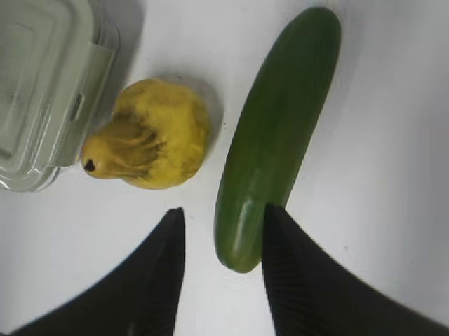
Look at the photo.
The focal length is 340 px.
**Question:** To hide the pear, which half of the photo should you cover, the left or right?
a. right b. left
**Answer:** b

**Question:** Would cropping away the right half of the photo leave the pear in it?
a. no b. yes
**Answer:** b

